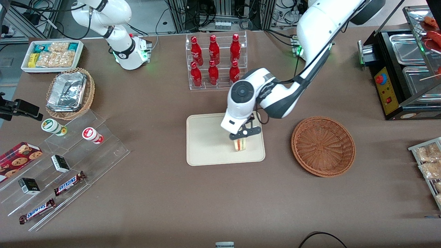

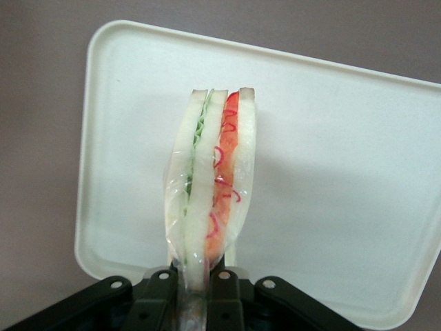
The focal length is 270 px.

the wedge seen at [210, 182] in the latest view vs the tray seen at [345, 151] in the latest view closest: the wedge
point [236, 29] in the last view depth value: 24.4 cm
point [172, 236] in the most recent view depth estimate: 12.9 cm
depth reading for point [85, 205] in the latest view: 28.5 cm
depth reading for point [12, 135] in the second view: 27.3 cm
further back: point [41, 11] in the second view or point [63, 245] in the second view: point [63, 245] in the second view
